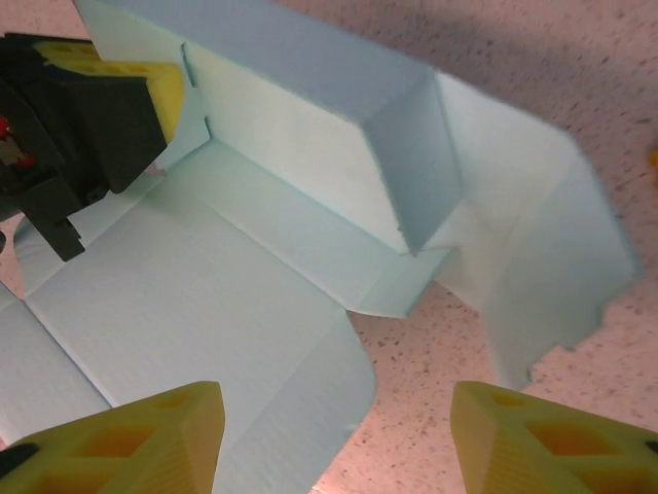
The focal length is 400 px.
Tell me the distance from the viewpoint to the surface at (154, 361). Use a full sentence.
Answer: In this image, the depth of the surface at (154, 361) is roughly 18.8 centimetres.
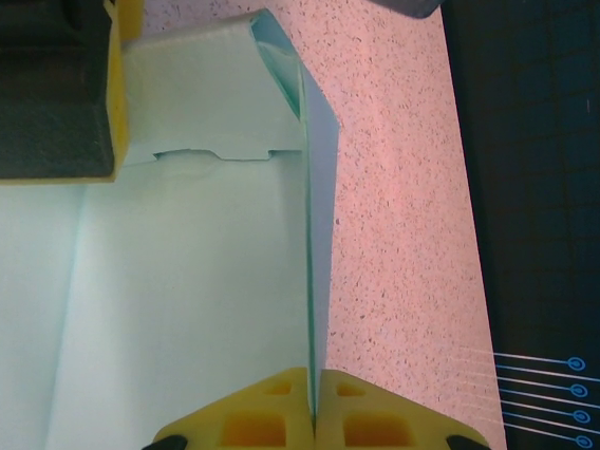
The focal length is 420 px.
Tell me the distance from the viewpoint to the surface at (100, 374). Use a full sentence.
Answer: In this image, the depth of the surface at (100, 374) is roughly 15.3 centimetres.
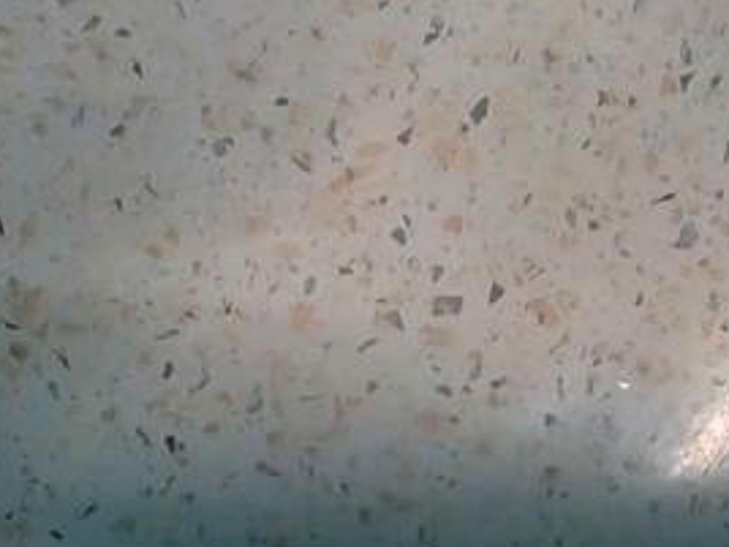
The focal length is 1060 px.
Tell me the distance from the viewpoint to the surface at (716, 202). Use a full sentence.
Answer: In this image, the depth of the surface at (716, 202) is roughly 16.8 centimetres.
